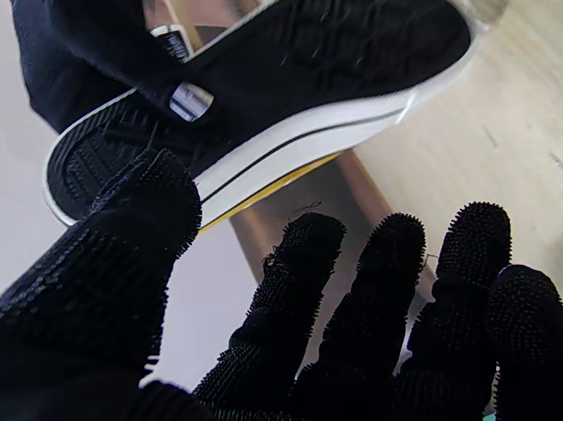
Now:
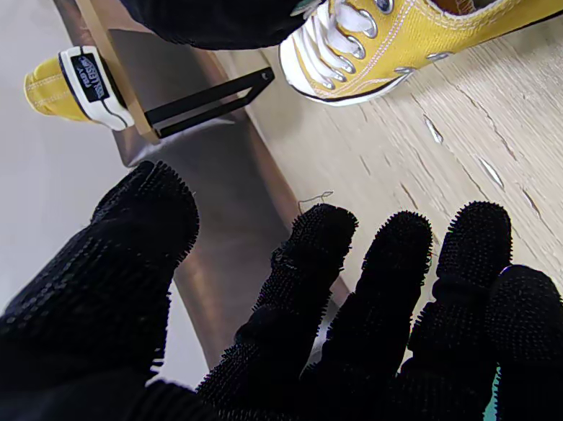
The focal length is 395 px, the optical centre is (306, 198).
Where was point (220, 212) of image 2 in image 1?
[299, 206]
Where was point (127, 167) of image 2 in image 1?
hidden
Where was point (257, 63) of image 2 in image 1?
hidden
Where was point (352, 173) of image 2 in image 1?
[470, 149]
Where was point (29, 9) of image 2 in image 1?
hidden
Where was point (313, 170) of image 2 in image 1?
[410, 153]
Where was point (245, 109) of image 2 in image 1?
hidden
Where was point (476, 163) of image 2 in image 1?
out of view
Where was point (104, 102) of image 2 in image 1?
hidden
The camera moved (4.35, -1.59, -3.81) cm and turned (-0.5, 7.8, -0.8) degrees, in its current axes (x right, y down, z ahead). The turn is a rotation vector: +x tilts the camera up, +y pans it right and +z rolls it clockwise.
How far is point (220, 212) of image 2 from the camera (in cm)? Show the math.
Same point in image 1: (299, 206)
Lens distortion: small
With the camera's turn undone = (299, 206) rotated by (0.5, -7.8, 0.8) degrees = (245, 202)
Disparity in x = 245 − 220 = 25 px
Pixels from centre = 245 − 306 = -61 px
Depth = (focal length × move right − pixels from centre × move ahead) / disparity = (395 × 4.35 − (-61) × (-3.81)) / 25 = (1718.25 − 232.41) / 25 = 1485.84 / 25 = 59.4 cm
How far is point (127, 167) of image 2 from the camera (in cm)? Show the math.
Same point in image 1: hidden, so can't triangulate
Depth ≈ 61.9 cm
